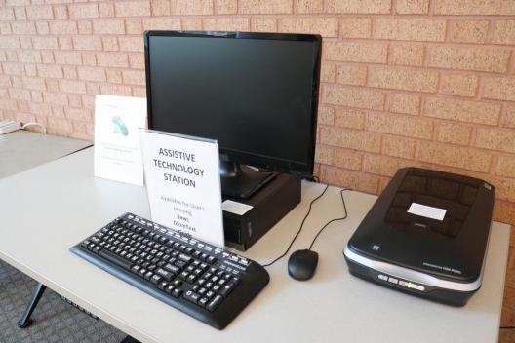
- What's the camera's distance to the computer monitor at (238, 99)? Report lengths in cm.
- 155.3 cm
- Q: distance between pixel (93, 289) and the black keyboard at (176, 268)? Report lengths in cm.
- 19.8 cm
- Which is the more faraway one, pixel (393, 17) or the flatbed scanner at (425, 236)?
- Pixel (393, 17)
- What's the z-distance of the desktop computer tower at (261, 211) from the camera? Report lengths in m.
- 1.534 m
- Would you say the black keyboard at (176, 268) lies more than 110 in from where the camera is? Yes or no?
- No
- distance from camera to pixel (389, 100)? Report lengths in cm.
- 171.1 cm
